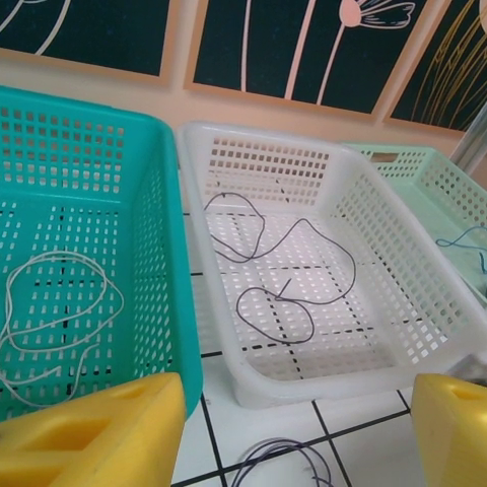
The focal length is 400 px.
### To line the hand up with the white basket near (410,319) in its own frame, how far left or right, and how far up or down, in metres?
right: 0.132 m, then down: 0.206 m

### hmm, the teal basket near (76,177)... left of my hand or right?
left

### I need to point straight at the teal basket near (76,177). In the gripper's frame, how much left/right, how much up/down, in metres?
left: 0.243 m, then down: 0.056 m

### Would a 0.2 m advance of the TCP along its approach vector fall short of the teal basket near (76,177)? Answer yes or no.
yes

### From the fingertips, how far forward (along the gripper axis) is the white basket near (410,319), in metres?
0.305 m

